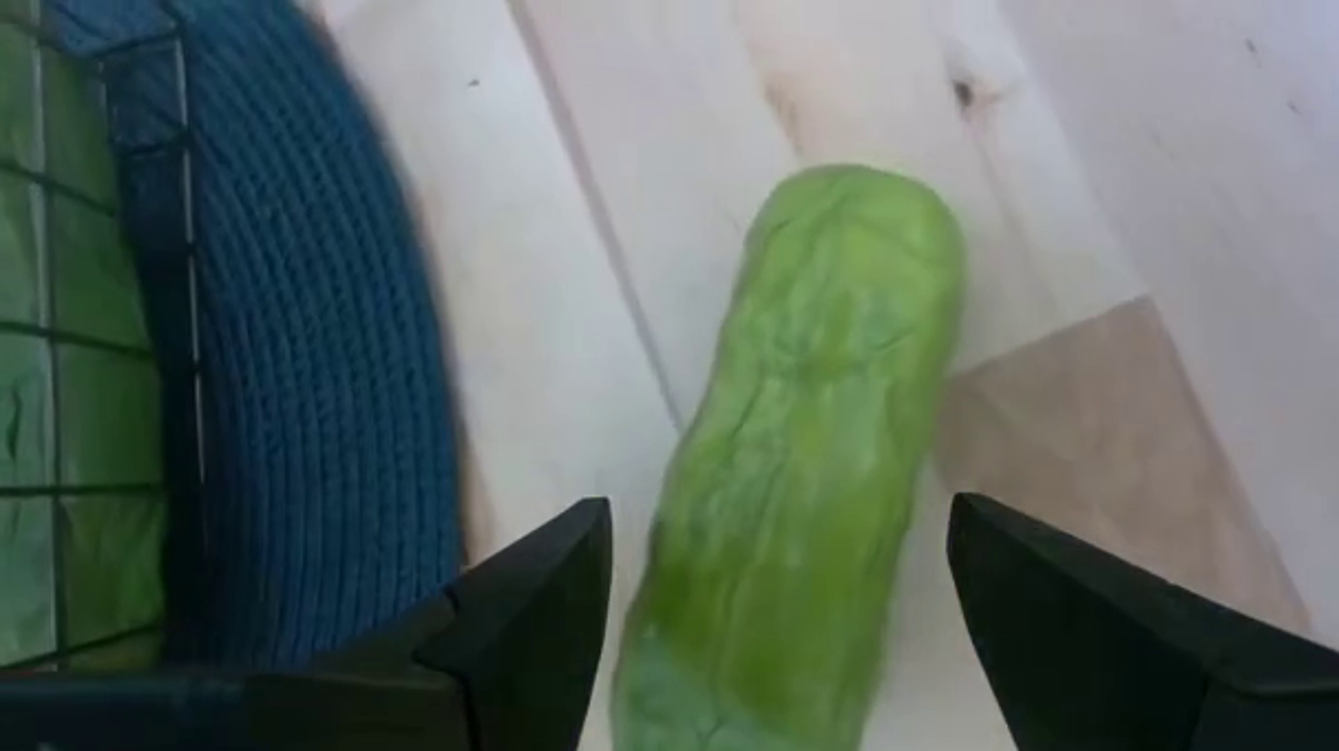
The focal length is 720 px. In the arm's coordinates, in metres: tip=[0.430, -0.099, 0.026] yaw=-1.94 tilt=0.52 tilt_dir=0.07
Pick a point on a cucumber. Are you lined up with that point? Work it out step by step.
Cucumber: pixel (785, 509)
Going straight down, the gripper lands at: (780, 529)
Error right in the image ~ 0.002 m
Error up in the image ~ 0.004 m
Image right, in the arm's axes = (cos(yaw), sin(yaw)) = (cos(-1.94), sin(-1.94)) = (-0.361, -0.933)
Image up, in the arm's axes = (-sin(yaw), cos(yaw)) = (0.933, -0.361)
Move = error right * image right + error up * image up = 0.002 * (-0.361, -0.933) + 0.004 * (0.933, -0.361) = (0.003, -0.003) m
Target = tip + move = (0.430, -0.099) + (0.003, -0.003) = (0.433, -0.102) m
Distance to move = sqrt(0.003**2 + (-0.003)**2) = 0.004 m
Lined up (within 0.02 m)? 0.004 < 0.02, so yes
